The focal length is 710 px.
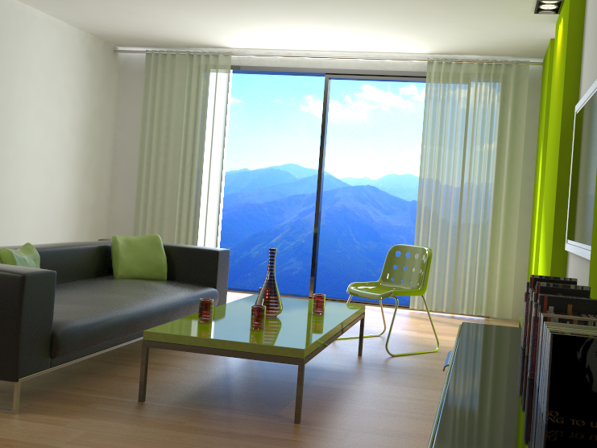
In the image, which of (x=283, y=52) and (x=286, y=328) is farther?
(x=283, y=52)

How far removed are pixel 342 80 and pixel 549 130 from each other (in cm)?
854

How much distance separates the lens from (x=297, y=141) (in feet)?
45.4

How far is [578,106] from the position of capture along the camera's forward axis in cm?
435

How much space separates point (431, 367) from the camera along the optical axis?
469 centimetres

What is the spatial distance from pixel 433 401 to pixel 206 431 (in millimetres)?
1329

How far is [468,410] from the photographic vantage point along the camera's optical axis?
1592 mm

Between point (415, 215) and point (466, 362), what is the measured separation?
1156 centimetres

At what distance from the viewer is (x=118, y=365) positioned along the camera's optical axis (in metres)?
4.25

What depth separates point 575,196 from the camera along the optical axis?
13.7 ft

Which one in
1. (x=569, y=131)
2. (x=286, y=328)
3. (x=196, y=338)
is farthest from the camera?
(x=569, y=131)

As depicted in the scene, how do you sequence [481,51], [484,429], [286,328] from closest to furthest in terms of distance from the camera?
[484,429] → [286,328] → [481,51]

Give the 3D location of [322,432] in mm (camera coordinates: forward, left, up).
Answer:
(3229, -110, -933)

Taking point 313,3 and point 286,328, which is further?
point 313,3

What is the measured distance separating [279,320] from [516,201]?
375cm

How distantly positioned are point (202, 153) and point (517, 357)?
5.98m

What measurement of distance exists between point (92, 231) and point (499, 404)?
271 inches

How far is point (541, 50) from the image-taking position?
662 cm

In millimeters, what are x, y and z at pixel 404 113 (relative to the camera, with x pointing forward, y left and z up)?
(13559, -2040, 2125)

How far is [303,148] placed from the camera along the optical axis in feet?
45.4

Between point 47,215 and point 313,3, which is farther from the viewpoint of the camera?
point 47,215

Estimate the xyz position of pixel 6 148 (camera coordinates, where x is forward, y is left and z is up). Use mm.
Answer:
(6503, 2586, 672)

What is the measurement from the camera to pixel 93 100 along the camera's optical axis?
7767 mm
